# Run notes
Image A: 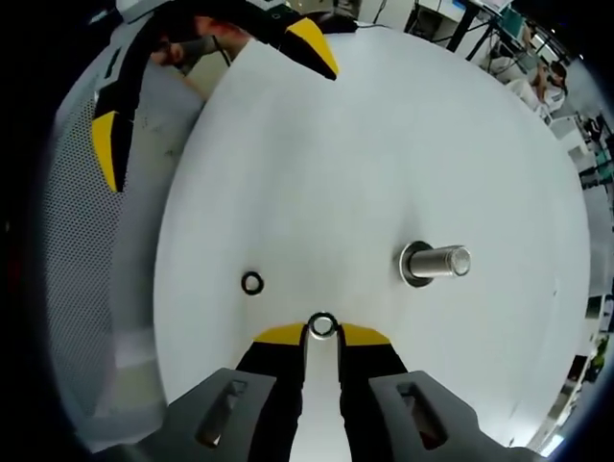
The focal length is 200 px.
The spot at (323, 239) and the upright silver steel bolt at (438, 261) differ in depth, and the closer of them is the upright silver steel bolt at (438, 261).
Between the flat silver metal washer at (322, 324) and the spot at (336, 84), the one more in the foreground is the flat silver metal washer at (322, 324).
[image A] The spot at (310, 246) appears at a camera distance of 158 mm.
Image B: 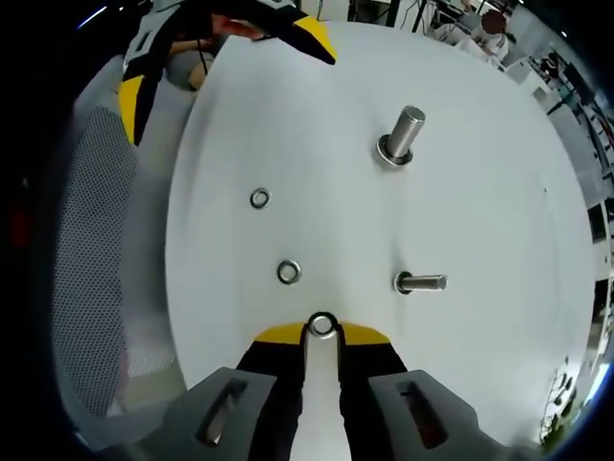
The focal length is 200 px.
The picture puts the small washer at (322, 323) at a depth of 128 mm.
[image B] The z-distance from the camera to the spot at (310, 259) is 161 mm.
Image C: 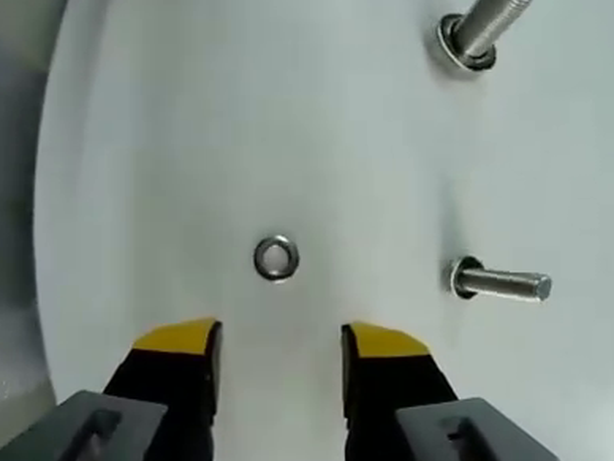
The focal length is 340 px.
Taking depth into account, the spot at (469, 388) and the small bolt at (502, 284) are 74 mm apart.
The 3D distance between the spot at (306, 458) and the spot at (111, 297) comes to 123 mm.
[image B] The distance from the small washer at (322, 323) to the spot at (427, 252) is 110 mm.
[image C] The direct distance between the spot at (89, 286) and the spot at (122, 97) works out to 95 mm.
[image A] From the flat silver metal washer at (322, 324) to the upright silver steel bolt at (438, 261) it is 82 mm.
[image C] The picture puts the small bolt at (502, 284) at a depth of 113 mm.
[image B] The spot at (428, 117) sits 196 mm from the camera.
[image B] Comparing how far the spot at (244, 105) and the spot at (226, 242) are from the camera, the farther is the spot at (244, 105).
